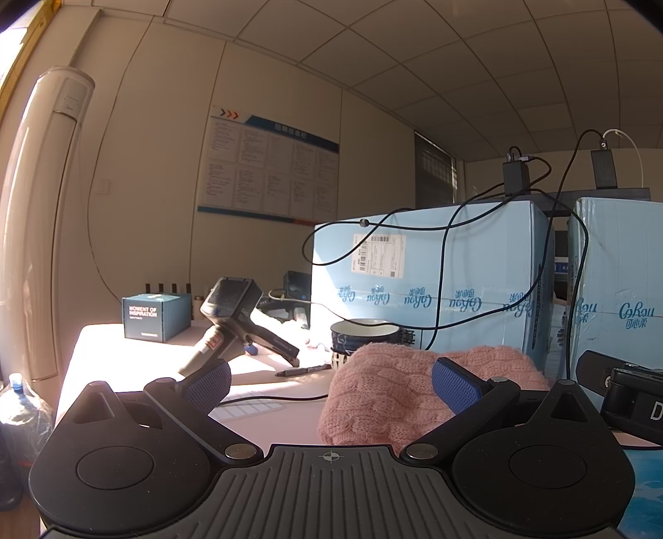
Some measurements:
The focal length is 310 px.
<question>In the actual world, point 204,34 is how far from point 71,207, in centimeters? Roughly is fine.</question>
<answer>It's about 157 centimeters.</answer>
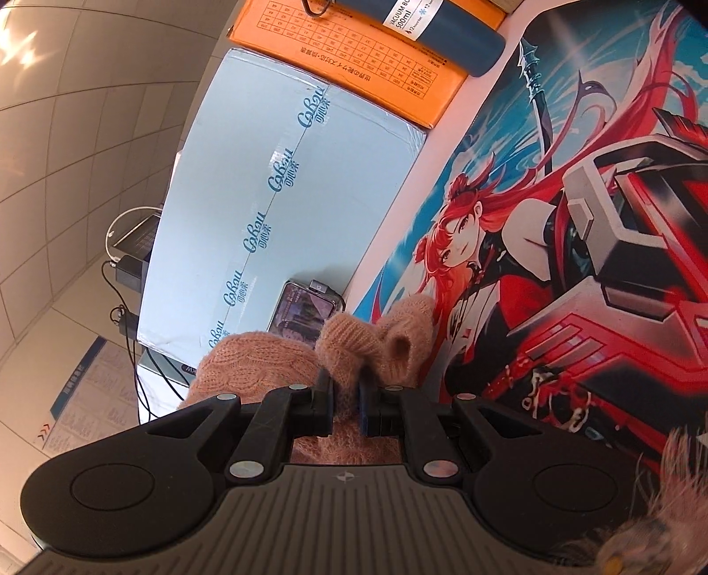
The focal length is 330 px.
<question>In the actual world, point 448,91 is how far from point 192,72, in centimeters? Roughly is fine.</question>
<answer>It's about 387 centimeters.</answer>
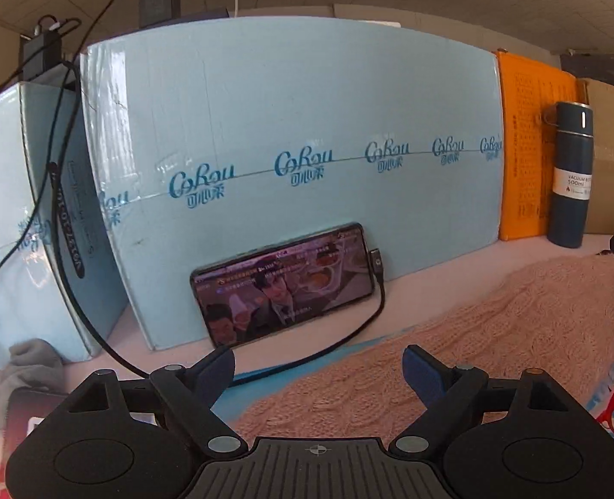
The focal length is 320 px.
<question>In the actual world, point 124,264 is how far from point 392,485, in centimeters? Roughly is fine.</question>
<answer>It's about 25 centimeters.</answer>
